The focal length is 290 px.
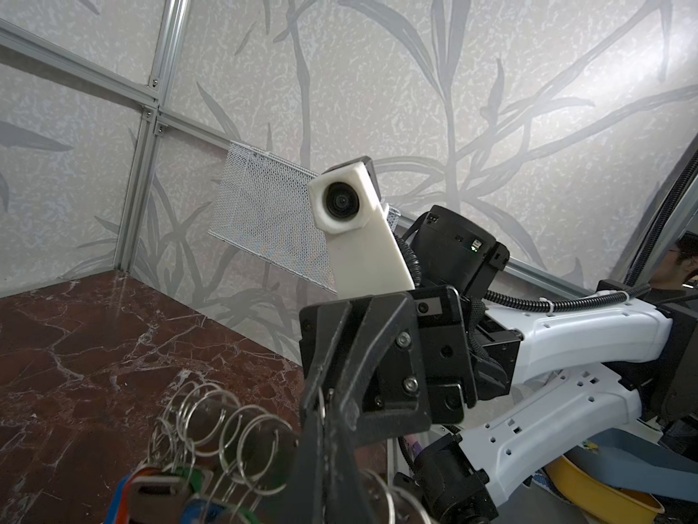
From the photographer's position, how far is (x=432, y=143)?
0.610m

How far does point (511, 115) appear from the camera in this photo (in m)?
0.587

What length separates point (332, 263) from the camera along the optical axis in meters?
0.192

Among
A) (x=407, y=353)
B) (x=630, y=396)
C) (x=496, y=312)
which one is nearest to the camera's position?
(x=407, y=353)

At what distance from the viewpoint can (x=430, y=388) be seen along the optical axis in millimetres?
163

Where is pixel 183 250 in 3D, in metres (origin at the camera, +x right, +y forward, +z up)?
(-0.423, 0.710, 0.026)

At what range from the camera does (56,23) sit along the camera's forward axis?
1.396 feet

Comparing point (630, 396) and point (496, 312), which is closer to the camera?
point (496, 312)

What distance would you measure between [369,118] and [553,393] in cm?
52.9

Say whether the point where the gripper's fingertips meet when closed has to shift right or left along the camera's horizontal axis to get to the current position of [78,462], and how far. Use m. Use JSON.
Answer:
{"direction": "left", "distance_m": 0.300}

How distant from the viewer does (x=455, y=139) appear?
604 millimetres

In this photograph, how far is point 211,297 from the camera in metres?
0.724

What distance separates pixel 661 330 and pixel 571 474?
0.425m

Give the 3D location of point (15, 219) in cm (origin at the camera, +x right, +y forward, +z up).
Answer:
(-59.0, 46.8, 7.0)

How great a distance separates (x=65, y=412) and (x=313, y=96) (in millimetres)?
644

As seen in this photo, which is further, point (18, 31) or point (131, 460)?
point (18, 31)

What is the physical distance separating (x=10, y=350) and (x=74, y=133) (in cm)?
37.2

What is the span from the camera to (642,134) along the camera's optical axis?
57.1 cm

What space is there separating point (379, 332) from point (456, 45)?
0.634 metres

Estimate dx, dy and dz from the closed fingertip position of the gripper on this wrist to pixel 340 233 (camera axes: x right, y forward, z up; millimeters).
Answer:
(3, 83, 66)

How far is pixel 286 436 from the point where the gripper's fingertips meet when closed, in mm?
19

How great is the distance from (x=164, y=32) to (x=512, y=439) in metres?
0.905

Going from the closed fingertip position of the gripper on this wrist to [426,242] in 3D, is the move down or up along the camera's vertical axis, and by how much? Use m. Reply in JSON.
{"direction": "up", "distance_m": 0.065}

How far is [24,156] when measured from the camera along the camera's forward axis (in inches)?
17.67

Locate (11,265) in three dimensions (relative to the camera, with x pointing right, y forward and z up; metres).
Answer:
(-0.619, 0.485, -0.006)

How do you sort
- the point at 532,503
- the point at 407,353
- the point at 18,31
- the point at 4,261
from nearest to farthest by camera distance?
the point at 407,353, the point at 18,31, the point at 4,261, the point at 532,503
